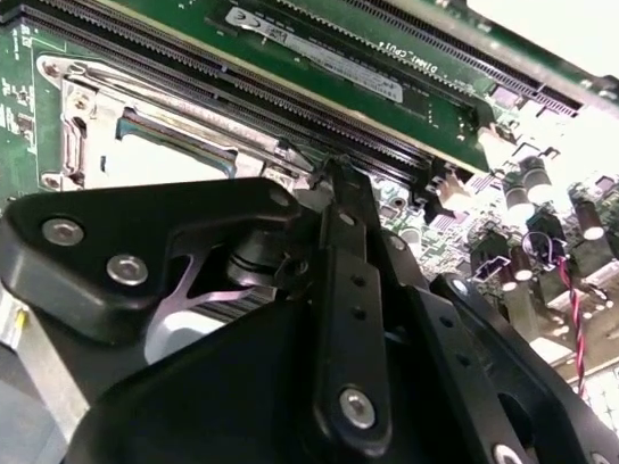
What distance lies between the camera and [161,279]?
3.01 inches

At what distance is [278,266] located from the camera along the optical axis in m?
0.117

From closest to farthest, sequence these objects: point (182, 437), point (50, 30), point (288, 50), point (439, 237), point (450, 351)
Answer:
point (182, 437), point (450, 351), point (288, 50), point (50, 30), point (439, 237)

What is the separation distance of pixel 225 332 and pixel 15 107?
139 mm

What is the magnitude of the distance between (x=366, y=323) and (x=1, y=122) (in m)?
0.163

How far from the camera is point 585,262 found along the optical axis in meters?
0.161

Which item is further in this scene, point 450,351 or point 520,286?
point 520,286

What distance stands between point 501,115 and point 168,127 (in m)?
0.108

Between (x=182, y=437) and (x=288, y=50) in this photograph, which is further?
(x=288, y=50)

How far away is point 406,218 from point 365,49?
0.228 feet

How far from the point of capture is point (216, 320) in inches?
9.88

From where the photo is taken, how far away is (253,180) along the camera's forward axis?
120 millimetres

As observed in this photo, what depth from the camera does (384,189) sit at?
6.42 inches

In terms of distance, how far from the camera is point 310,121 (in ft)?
0.476

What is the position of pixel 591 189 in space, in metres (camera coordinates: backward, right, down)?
(-0.149, 0.094, -0.014)

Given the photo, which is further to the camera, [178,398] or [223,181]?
[223,181]

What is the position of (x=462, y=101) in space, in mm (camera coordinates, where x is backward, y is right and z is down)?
(-128, 44, -38)

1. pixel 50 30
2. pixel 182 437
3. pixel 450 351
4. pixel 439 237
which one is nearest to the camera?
pixel 182 437

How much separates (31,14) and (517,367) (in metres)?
0.162

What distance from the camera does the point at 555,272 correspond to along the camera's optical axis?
0.568 feet

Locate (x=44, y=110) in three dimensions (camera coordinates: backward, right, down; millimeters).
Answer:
(-160, -95, -44)

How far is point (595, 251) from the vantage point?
0.158 metres

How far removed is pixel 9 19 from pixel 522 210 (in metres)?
0.167
